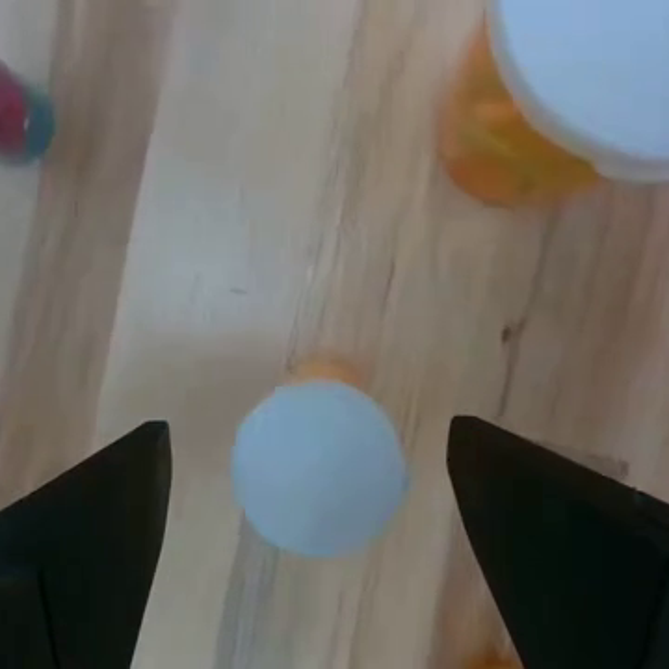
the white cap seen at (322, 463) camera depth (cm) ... 9
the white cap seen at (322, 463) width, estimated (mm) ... 27
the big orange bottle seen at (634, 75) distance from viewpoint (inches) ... 3
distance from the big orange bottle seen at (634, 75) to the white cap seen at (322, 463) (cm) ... 7
